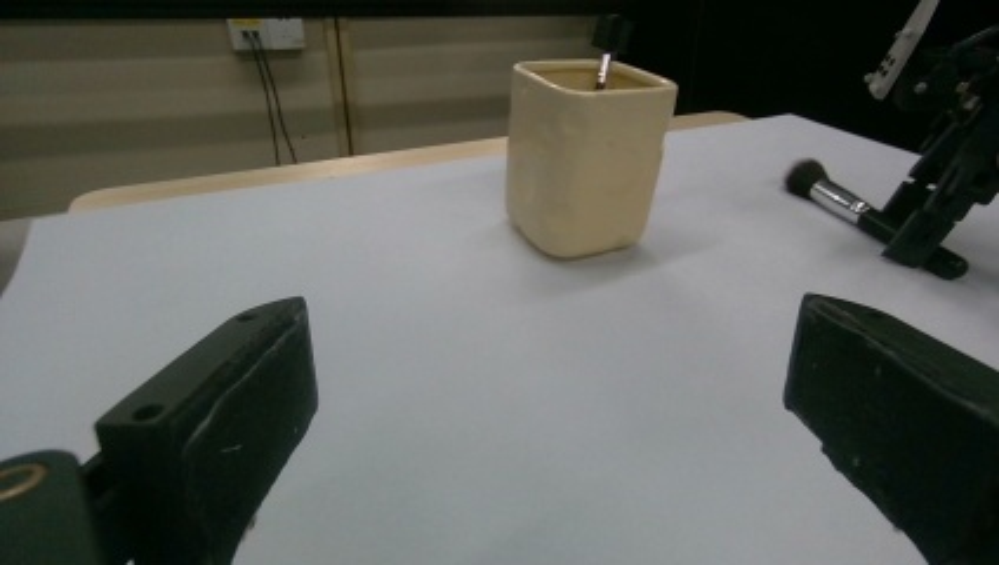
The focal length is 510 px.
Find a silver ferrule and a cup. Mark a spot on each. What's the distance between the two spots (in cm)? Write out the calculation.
Silver ferrule: pixel (828, 194), depth ≈ 41.4 cm
Cup: pixel (587, 133), depth ≈ 28.3 cm
Offset across the image ≈ 21.9 cm
Depth offset = 41.4 - 28.3 = 13.1 cm
Distance = √(offset across the image² + depth offset²) = √(21.9² + 13.1²) = 25.5 cm
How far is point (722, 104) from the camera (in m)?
1.396
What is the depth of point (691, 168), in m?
0.493
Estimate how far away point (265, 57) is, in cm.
127.9
